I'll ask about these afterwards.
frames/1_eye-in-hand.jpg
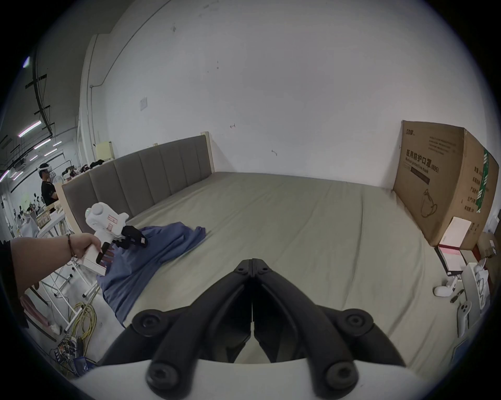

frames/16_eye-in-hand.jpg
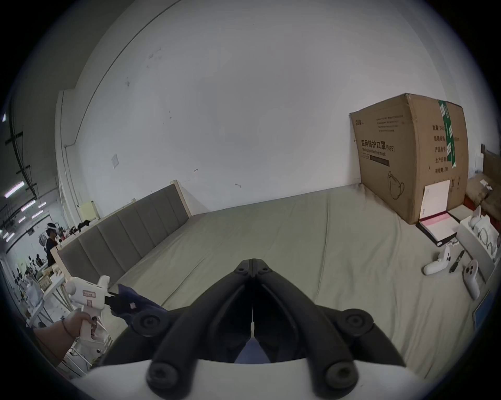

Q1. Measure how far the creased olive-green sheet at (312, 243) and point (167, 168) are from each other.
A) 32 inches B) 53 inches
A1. B

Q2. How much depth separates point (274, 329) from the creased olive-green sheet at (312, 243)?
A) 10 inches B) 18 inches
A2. B

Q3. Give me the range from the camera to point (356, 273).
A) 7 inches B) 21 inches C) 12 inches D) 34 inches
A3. C

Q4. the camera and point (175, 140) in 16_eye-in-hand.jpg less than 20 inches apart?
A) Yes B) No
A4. B

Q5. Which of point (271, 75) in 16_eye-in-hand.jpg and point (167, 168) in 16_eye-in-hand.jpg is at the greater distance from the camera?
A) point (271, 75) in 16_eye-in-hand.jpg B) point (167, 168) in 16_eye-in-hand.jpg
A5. B

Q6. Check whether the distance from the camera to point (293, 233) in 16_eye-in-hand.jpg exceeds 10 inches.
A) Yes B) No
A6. A

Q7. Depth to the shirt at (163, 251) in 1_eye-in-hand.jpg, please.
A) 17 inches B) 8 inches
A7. A

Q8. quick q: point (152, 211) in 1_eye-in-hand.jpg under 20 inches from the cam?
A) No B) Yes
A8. A

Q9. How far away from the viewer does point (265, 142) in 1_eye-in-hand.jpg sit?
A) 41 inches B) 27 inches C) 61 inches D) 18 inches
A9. A

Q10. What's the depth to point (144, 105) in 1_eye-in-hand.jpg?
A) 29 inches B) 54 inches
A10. B

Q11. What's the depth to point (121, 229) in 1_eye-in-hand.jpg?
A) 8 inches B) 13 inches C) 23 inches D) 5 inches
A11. B

